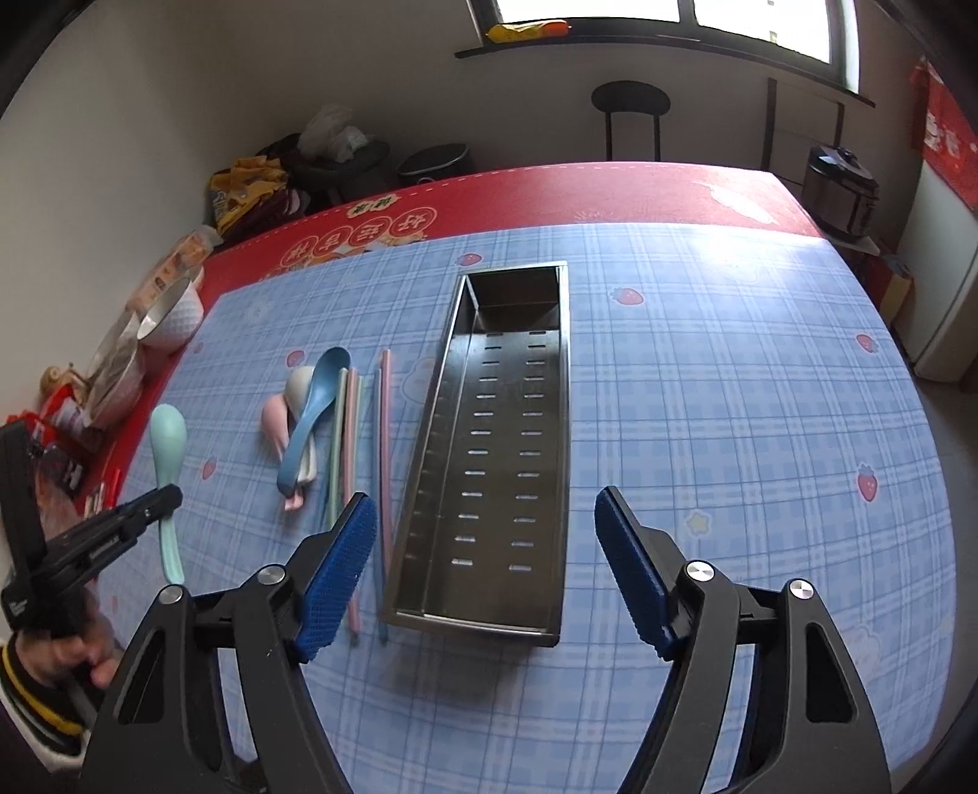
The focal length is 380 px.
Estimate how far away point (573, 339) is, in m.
0.303
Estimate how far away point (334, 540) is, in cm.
8.7
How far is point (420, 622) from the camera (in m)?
0.173
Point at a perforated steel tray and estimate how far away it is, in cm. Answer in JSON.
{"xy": [480, 549], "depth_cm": 22.8}
